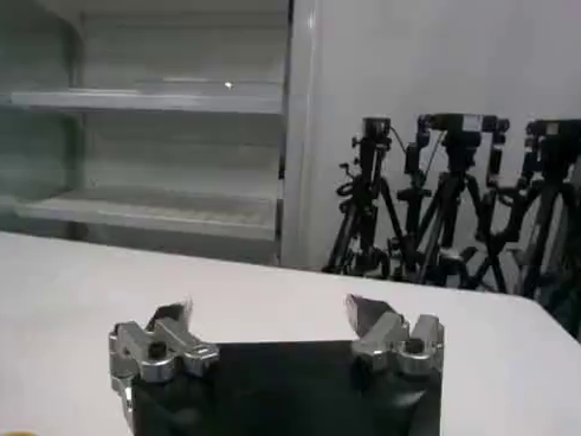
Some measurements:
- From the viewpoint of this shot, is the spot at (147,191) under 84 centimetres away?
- no
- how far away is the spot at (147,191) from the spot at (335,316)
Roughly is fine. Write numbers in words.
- one hundred twenty-one centimetres
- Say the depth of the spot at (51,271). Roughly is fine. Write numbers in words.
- fifty-nine centimetres
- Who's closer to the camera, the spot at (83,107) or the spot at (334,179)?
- the spot at (83,107)
